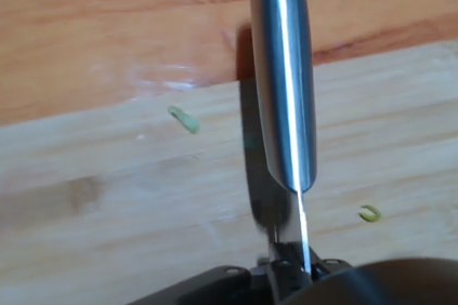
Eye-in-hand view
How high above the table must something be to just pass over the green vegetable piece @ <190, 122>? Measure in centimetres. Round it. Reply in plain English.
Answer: The top of the green vegetable piece @ <190, 122> is 2 centimetres above the table.
